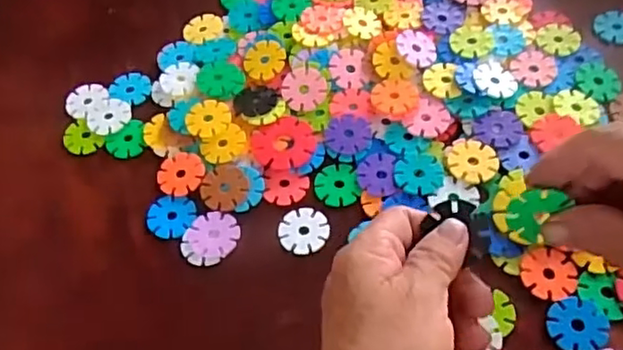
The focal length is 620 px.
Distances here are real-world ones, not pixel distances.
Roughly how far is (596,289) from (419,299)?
158mm

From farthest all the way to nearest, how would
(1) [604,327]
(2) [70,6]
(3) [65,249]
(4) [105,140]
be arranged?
(2) [70,6] → (4) [105,140] → (3) [65,249] → (1) [604,327]

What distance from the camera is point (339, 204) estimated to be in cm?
40.1

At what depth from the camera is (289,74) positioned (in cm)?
44.2

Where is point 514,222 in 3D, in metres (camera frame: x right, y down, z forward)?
(0.095, 0.022, 0.295)

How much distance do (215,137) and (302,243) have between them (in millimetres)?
99

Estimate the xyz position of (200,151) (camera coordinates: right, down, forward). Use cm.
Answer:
(-7.6, -1.6, 42.2)

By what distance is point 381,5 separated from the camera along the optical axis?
19.08 inches

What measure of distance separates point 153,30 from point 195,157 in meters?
0.140

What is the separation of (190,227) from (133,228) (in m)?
0.038

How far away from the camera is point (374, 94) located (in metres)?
0.436

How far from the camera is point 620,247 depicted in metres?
0.255

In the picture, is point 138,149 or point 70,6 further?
point 70,6

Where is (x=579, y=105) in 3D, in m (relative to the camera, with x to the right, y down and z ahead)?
(0.180, -0.047, 0.423)

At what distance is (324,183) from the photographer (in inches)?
16.08

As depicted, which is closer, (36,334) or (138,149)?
(36,334)

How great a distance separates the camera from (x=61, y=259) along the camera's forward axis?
394 mm

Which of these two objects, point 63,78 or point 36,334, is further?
point 63,78

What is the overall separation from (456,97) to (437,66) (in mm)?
30

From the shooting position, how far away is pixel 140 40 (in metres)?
0.494

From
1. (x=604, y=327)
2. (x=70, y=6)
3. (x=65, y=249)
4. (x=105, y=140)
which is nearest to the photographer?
(x=604, y=327)

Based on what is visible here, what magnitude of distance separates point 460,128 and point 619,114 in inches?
4.18

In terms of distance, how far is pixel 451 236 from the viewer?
28.4 cm
